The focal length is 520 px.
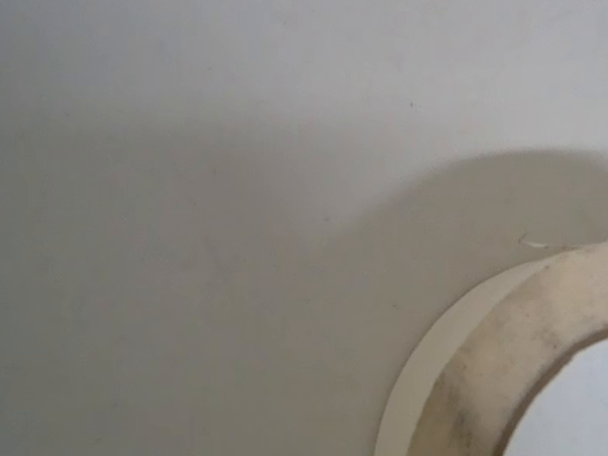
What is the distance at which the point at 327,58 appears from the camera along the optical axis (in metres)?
0.14

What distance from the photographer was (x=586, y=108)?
13.5cm

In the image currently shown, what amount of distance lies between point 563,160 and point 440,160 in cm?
3.4

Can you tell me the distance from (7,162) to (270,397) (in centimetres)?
7.6

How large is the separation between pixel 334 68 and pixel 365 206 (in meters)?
0.03

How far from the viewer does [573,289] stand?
9.4 centimetres

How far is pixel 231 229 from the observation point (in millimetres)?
134

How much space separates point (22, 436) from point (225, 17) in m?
0.10

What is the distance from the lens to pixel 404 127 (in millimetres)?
136

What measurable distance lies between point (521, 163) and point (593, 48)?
0.04 metres

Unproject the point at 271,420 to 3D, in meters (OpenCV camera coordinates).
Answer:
(-0.007, 0.043, 0.127)

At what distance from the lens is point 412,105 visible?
137mm

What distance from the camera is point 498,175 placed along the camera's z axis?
13.3 centimetres

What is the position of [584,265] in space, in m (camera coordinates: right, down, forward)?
(0.056, 0.007, 0.095)

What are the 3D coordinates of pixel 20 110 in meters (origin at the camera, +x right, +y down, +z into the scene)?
(-0.060, -0.023, 0.140)

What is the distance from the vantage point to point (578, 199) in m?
0.13

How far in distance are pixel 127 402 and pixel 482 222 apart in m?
0.09

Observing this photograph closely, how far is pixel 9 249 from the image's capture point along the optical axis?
0.14m
